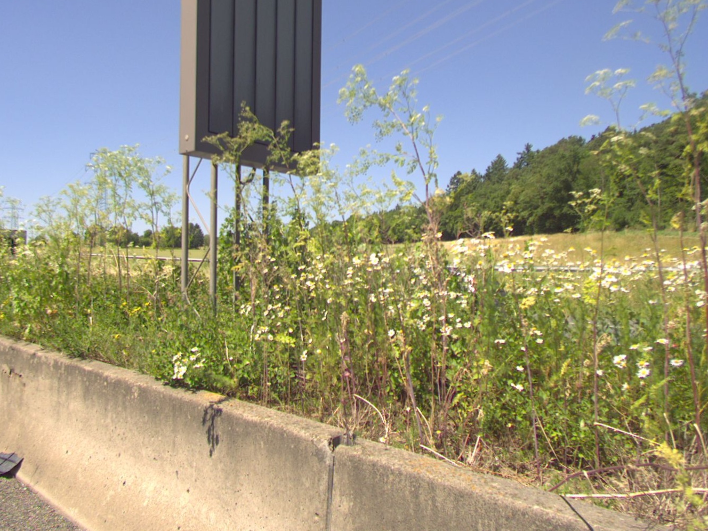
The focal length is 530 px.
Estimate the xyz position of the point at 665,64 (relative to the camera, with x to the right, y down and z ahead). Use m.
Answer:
(0.93, -0.58, 1.66)

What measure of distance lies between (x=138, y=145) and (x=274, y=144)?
1722 mm

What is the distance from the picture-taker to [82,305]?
4228mm

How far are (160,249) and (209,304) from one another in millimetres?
697

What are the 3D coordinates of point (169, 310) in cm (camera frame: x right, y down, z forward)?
(-172, 41, 485)

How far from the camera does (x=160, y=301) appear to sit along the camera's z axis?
15.4 feet

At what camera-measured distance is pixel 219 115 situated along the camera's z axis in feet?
11.1

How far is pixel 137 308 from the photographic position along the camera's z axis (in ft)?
14.3

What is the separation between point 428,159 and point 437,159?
0.69 ft

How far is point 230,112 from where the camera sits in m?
3.45

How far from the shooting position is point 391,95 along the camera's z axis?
289cm

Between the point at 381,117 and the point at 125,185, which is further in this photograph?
the point at 125,185

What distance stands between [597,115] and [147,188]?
12.0ft

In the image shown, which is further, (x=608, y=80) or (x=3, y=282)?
(x=3, y=282)

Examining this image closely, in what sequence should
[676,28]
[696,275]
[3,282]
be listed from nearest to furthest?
[676,28]
[696,275]
[3,282]

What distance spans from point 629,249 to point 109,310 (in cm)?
406

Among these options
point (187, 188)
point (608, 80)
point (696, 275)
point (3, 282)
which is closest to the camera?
point (608, 80)

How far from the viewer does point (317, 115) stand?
4.20 meters

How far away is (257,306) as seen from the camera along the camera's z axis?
420 cm

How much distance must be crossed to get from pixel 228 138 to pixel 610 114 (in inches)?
78.8

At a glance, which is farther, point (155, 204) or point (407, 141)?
point (155, 204)

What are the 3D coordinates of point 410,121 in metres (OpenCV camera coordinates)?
(0.31, -0.79, 2.99)

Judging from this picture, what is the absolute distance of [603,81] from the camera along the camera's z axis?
1.79 metres
